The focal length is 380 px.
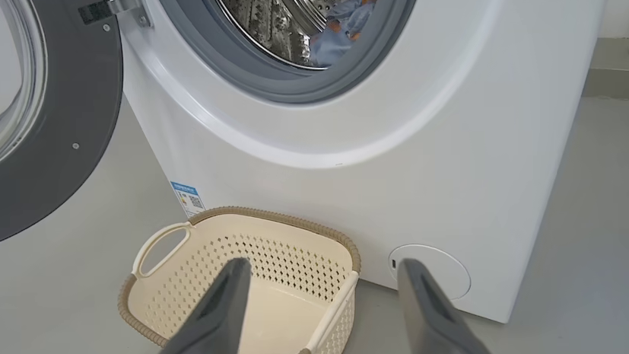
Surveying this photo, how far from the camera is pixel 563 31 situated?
0.849 ft

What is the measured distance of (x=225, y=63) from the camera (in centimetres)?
45.5

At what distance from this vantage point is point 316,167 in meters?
0.454

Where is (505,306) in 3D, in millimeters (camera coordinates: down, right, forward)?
(153, 227, 430)

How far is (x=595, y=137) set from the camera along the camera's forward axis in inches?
31.18

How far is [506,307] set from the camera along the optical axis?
43.2cm

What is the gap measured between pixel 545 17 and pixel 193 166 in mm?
483

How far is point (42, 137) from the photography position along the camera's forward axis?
16.56 inches

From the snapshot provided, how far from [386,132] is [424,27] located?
0.356 ft

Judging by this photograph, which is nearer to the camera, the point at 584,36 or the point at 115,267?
the point at 584,36

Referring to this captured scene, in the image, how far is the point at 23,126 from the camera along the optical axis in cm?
40.3

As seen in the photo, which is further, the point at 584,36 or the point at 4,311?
the point at 4,311

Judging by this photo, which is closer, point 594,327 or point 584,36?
point 584,36

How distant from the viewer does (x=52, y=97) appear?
41.6 cm

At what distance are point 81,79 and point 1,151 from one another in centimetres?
11.6

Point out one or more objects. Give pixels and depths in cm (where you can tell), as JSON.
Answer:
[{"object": "clothes", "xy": [343, 23], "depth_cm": 48.5}, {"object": "washing machine", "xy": [433, 125], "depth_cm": 34.8}, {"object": "cream basket", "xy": [244, 307]}]

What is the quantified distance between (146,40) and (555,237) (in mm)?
657

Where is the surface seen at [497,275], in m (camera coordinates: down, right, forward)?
(0.111, 0.205, 0.410)
